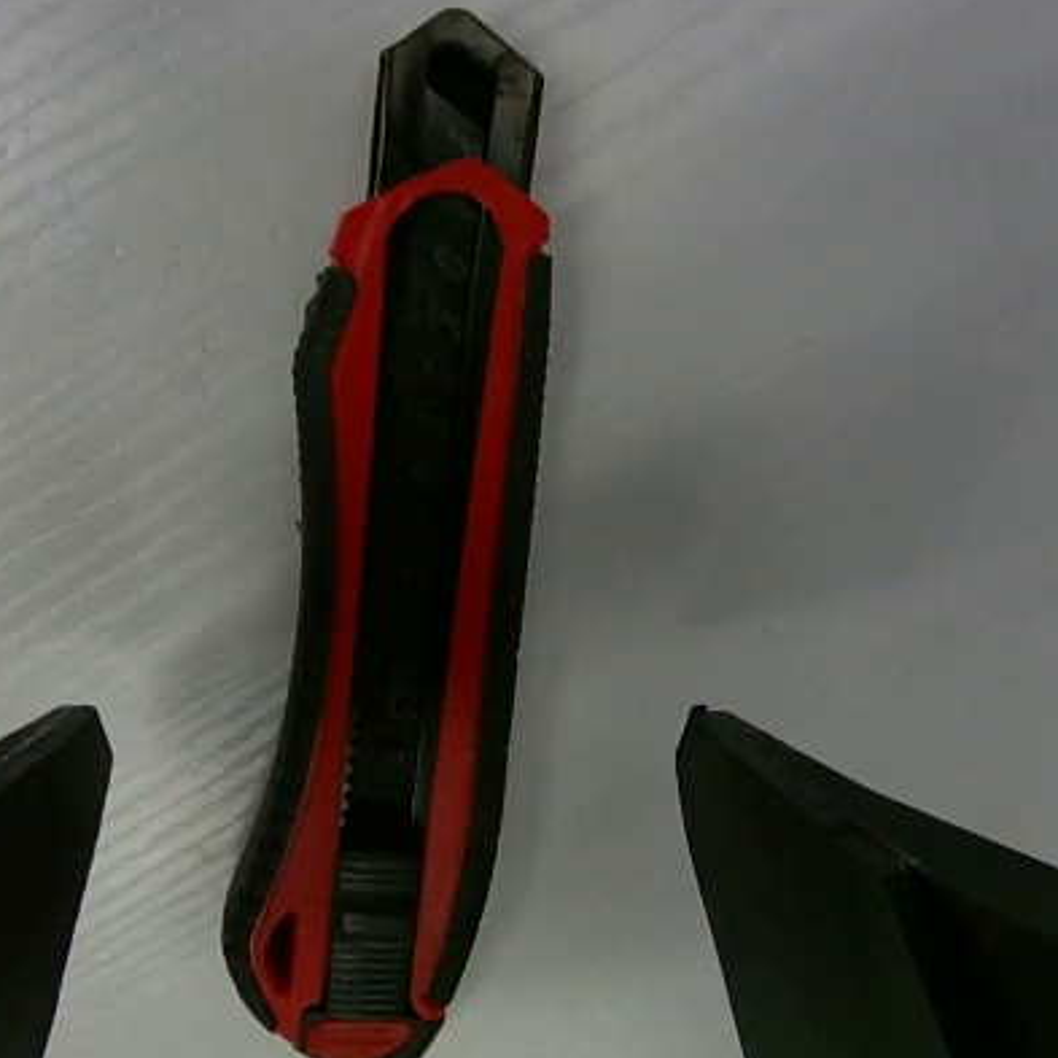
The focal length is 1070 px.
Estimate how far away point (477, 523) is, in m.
0.144
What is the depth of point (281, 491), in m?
0.158
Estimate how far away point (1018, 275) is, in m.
0.149
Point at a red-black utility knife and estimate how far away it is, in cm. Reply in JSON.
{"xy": [356, 897], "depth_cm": 16.0}
